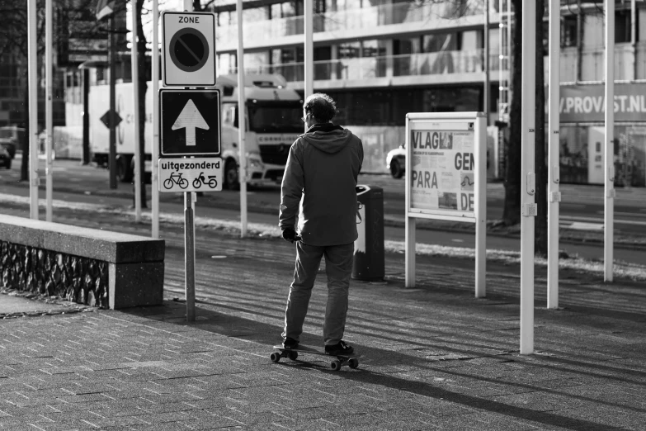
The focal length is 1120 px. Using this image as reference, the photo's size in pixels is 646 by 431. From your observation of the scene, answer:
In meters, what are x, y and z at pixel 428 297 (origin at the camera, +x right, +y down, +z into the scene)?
(1.06, 0.83, 11.29)

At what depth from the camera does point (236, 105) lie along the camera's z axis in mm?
37375

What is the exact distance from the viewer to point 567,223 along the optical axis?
22.5 m

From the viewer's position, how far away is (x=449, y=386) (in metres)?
6.94

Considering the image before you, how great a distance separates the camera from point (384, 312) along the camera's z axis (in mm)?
10188

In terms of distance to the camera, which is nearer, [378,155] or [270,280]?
[270,280]

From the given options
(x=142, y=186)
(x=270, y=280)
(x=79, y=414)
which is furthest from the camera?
(x=142, y=186)

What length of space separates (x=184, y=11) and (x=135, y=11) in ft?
38.5

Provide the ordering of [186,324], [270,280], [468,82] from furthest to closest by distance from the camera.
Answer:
[468,82]
[270,280]
[186,324]

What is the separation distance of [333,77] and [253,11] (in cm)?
1043

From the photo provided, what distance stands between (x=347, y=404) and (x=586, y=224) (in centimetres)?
1669

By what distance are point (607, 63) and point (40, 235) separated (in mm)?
6292

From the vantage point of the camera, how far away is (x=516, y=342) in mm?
8609

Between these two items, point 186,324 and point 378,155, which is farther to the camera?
point 378,155

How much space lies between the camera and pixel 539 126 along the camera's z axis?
47.6 ft

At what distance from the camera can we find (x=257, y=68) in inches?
2458

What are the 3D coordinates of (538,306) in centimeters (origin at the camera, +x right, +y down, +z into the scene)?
(205, 87, 1070)

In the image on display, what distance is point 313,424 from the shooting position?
590 centimetres

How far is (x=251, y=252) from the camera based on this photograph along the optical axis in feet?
53.4

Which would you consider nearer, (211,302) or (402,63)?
(211,302)

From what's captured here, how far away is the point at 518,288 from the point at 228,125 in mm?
25932

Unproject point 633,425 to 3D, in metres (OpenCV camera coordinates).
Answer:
(1.64, 1.11, 5.95)

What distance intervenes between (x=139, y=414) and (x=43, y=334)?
296cm
